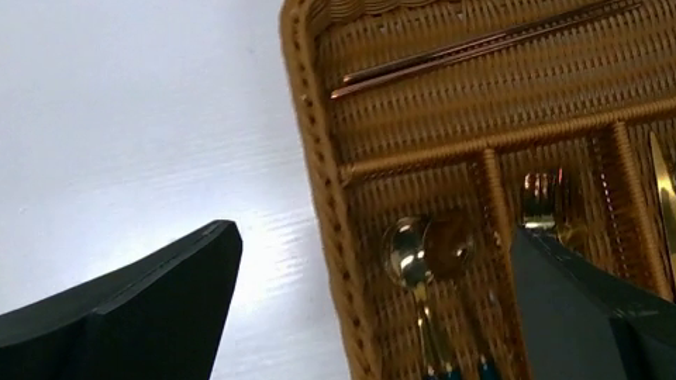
With respect to the gripper tips, the lateral displacement of the wicker tray near (520, 113) is 0.09 m to the right.
From the end effector fingertips to the chopstick near (400, 69) it is 0.24 m.
The distance from the fingertips to the gold knife blade near (672, 218) is 0.30 m.
Measured along the approach axis, the fingertips are short of the wicker tray near (520, 113) by 0.20 m.
